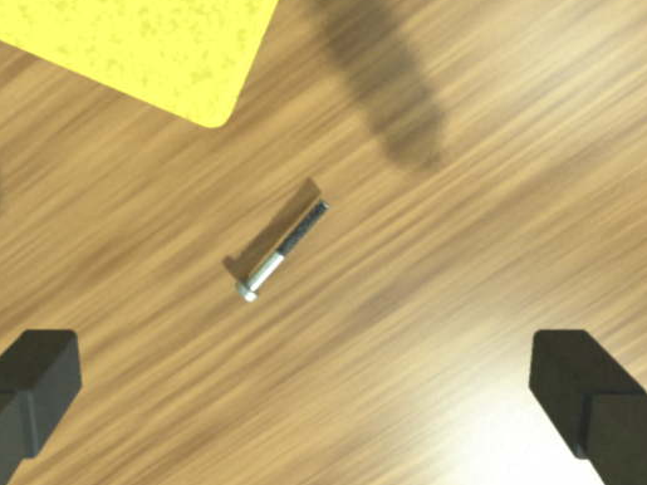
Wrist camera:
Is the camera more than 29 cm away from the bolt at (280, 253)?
no
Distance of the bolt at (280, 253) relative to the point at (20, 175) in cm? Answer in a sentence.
The distance is about 5.6 cm.
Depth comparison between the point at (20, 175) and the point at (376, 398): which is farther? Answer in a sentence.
The point at (376, 398) lies farther out.
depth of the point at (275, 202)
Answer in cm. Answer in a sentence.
I'd say 14.1 cm.
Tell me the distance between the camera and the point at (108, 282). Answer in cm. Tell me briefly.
Maybe 14.3 cm.
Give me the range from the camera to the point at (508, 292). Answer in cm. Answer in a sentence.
Its depth is about 15.4 cm.
